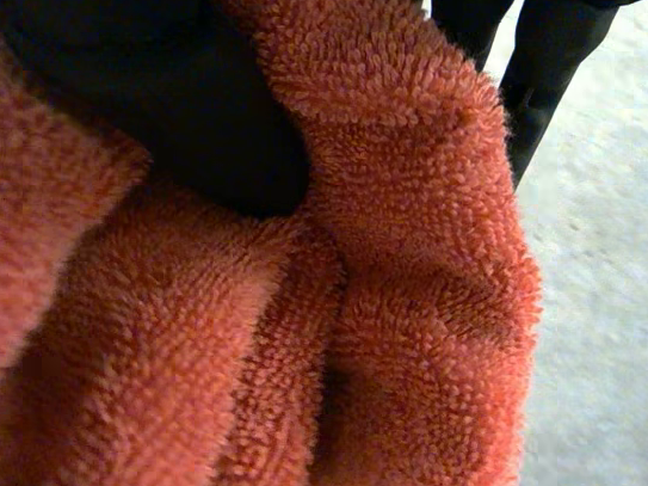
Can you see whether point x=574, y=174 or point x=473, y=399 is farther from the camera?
point x=574, y=174
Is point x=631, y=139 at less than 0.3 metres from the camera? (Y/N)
N
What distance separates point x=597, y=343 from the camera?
0.583 metres
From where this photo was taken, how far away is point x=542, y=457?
0.590 metres
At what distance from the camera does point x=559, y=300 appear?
0.561 metres
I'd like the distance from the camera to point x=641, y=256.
0.579 metres
